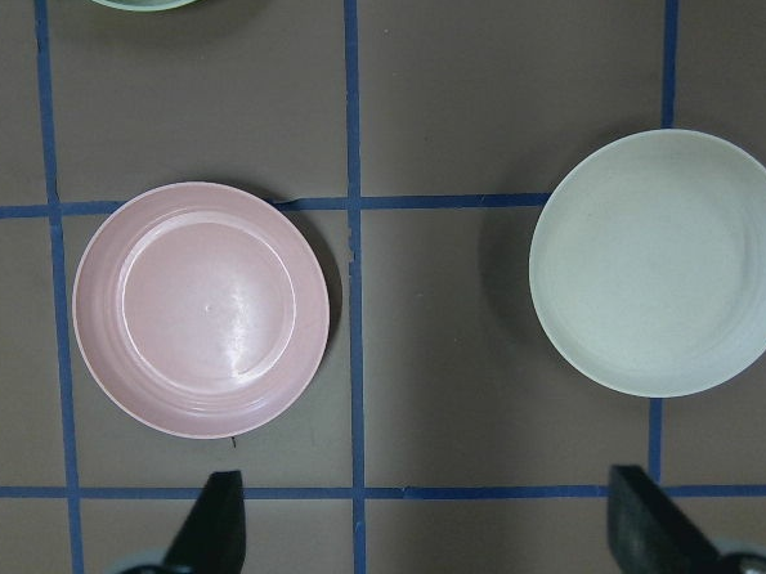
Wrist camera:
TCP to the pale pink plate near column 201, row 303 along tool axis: 32.6 centimeters
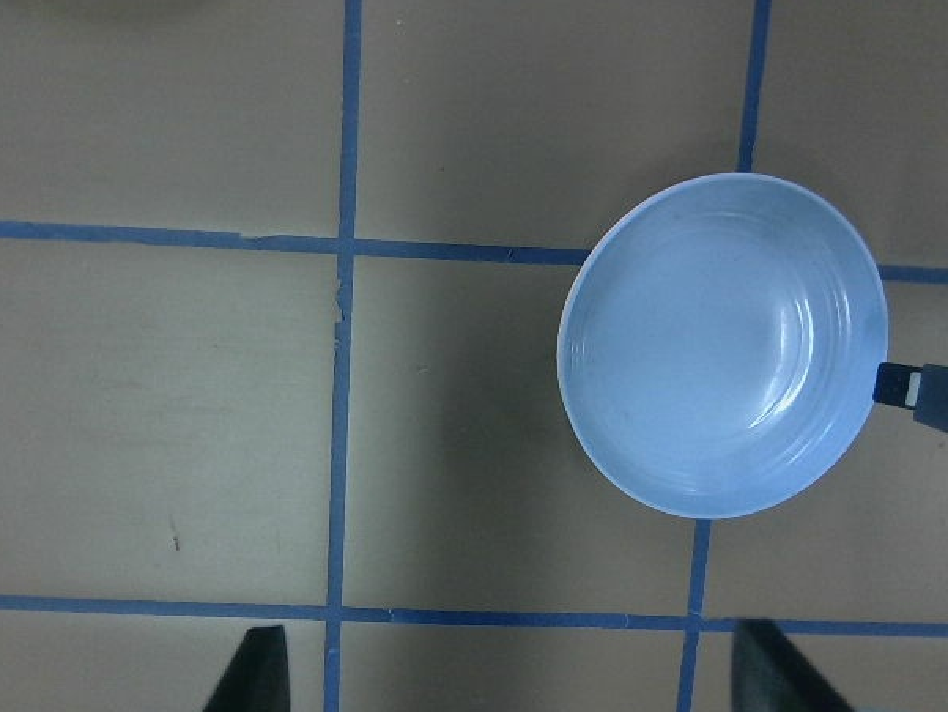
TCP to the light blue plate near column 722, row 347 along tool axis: 30.8 centimeters
